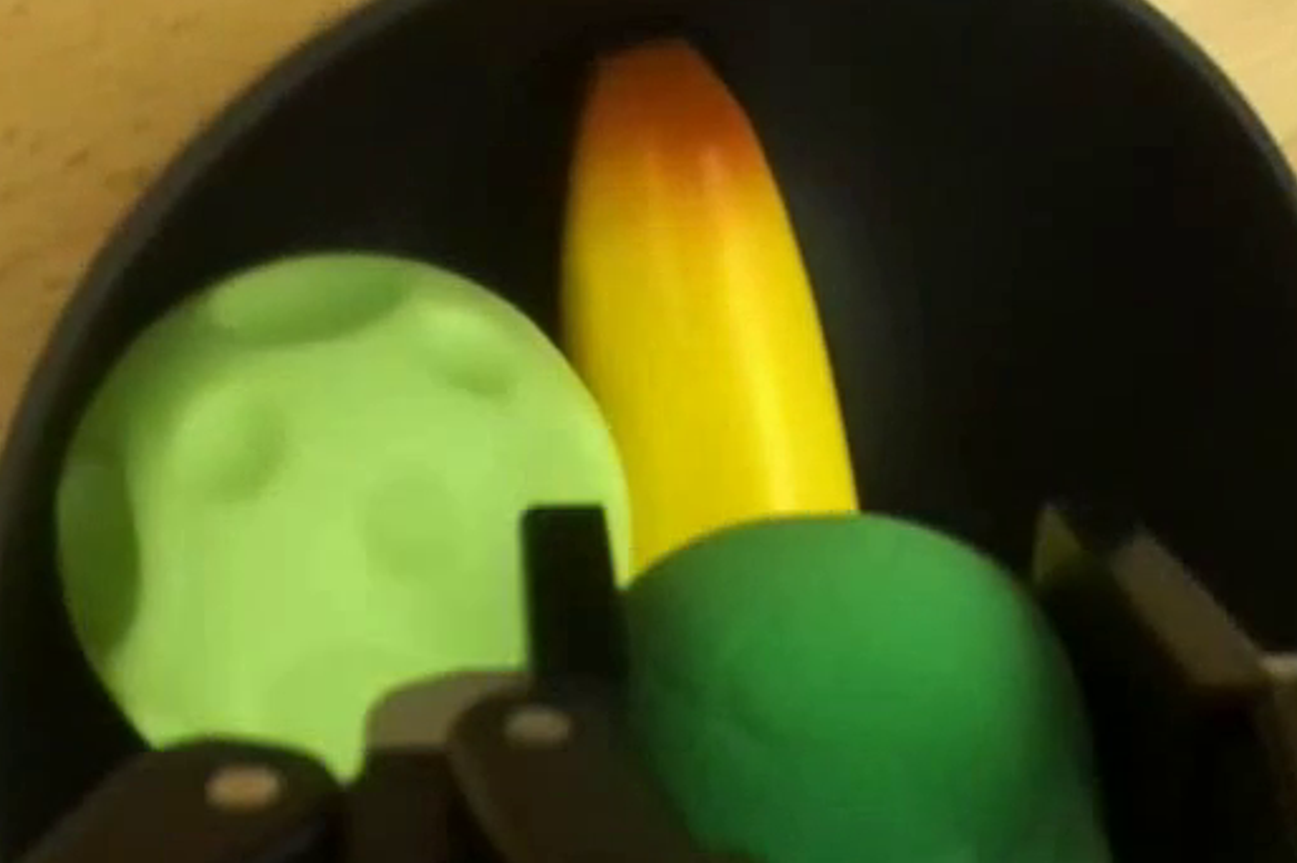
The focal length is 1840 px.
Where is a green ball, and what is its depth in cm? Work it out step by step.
Location: (336, 422)
Edge pixels: (89, 656), (554, 349)
Size in the image = sqrt((554 - 89)^2 + (656 - 349)^2) = 557 px
Actual size ≈ 6.0 cm
Depth = focal length * actual size / size in the image = 1840 * 6.0 / 557 = 19.8 cm
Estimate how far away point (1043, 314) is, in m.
0.246
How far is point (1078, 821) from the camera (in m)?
0.144
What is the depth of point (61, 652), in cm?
20.8
